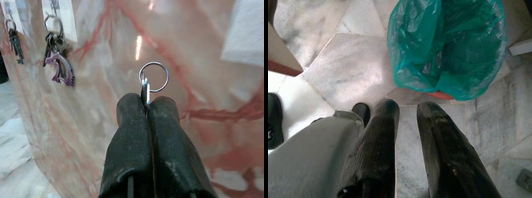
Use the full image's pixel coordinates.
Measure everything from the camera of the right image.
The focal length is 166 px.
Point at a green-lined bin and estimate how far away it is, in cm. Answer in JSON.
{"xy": [449, 45], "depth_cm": 53.2}
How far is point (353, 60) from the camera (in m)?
0.605
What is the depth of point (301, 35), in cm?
57.7
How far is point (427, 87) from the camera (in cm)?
33.8
